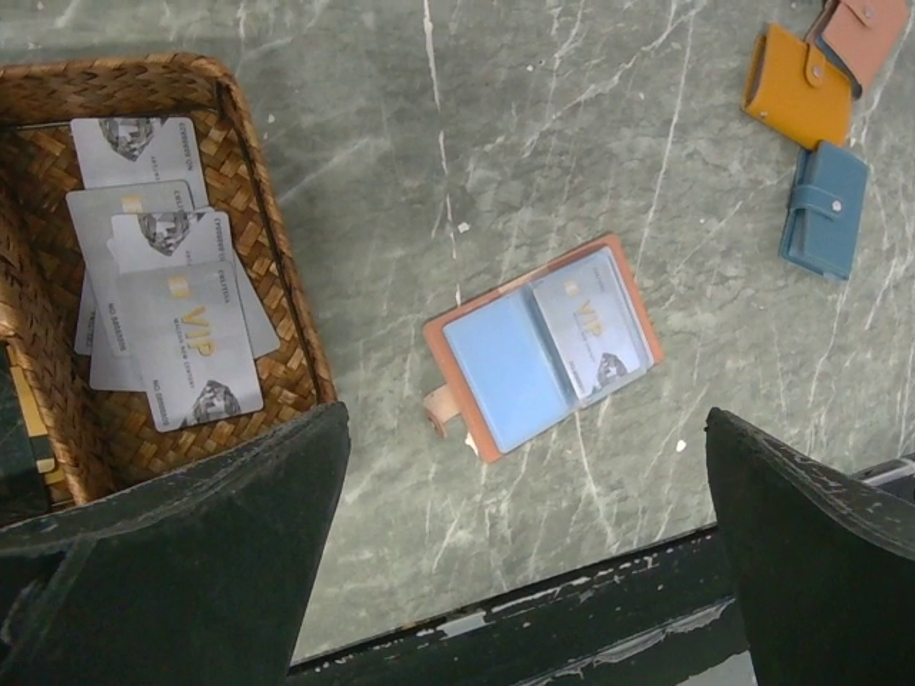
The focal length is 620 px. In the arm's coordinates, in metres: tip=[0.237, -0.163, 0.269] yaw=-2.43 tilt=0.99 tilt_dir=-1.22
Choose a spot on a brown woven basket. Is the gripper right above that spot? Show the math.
Brown woven basket: at (10, 103)
Spot straight below the gripper: (338, 376)
Error right in the image ≈ -0.151 m
Error up in the image ≈ 0.125 m
Image right, in the arm's axes = (cos(yaw), sin(yaw)) = (cos(-2.43), sin(-2.43)) = (-0.757, -0.653)
Image up, in the arm's axes = (-sin(yaw), cos(yaw)) = (0.653, -0.757)
Move = error right × image right + error up × image up = -0.151 × (-0.757, -0.653) + 0.125 × (0.653, -0.757) = (0.196, 0.004) m
Goal = tip + move = (0.237, -0.163) + (0.196, 0.004) = (0.433, -0.159) m
Length of the move = √(0.196² + 0.004²) = 0.196 m
Lined up (within 0.02 m)? 0.196 ≥ 0.02, so no
